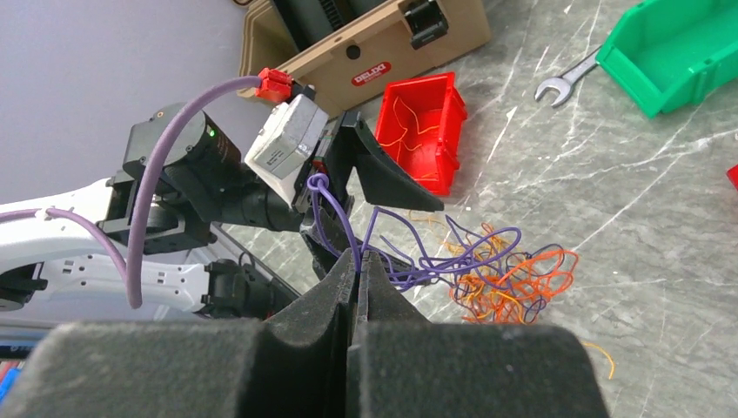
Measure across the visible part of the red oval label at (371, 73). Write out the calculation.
True size ≈ 7.6 cm
Edges: (352, 83), (390, 64)
Apparent size = sqrt((390 - 352)^2 + (83 - 64)^2) = 42 px
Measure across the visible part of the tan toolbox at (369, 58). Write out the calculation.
True size ≈ 39.4 cm
Edges: (242, 58), (453, 58)
Apparent size = 453 - 242 = 211 px
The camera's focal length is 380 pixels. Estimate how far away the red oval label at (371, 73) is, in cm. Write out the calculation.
Depth = focal length * true size / apparent size = 380 * 7.6 / 42 = 68.8 cm
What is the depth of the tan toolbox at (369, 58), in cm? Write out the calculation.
Depth = focal length * true size / apparent size = 380 * 39.4 / 211 = 71.0 cm
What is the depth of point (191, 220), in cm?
32.1
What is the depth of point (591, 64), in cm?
53.6
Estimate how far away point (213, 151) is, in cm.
27.2
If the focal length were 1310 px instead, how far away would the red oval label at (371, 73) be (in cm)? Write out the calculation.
Depth = focal length * true size / apparent size = 1310 * 7.6 / 42 = 237.0 cm
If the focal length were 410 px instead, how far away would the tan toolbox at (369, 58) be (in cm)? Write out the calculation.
Depth = focal length * true size / apparent size = 410 * 39.4 / 211 = 76.6 cm
